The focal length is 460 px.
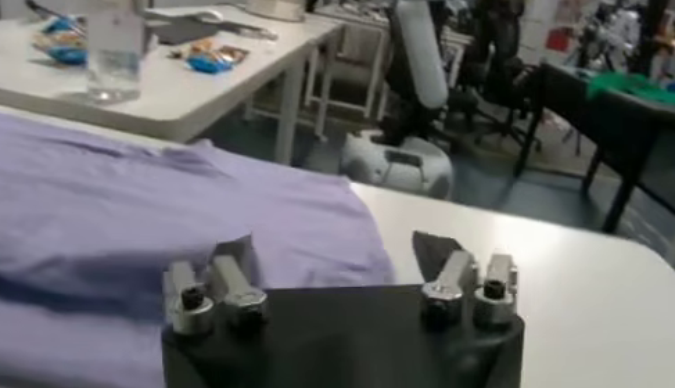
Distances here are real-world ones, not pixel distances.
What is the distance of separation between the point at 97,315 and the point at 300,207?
21.3cm

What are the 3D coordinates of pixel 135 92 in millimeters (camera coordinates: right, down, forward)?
(-290, -146, 657)

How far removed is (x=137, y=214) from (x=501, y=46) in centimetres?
366.3

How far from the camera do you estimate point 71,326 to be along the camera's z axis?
0.276 meters

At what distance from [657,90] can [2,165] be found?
265.8cm

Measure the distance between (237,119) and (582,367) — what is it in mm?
3001

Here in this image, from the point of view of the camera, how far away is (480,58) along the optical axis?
3.606 m

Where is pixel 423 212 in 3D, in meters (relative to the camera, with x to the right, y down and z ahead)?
(0.093, 0.020, 0.497)

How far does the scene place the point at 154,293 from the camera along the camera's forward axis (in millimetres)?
297

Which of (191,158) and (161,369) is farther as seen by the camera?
(191,158)

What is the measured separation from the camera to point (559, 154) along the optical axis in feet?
12.193

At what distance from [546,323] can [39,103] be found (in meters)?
0.647

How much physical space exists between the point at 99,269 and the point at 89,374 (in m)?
0.064

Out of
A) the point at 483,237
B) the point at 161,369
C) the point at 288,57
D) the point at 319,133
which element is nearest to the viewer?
the point at 161,369

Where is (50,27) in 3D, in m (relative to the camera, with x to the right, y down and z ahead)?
(-0.577, -0.336, 0.915)

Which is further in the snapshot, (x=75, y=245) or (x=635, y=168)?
(x=635, y=168)

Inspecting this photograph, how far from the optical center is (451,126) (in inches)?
151.00

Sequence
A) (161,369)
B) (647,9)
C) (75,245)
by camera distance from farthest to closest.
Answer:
(647,9) > (75,245) > (161,369)

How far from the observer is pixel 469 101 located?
3.381 m

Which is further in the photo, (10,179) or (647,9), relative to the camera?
(647,9)

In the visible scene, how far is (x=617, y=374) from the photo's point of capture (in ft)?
1.066

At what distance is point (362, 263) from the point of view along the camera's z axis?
388mm

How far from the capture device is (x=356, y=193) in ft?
1.676
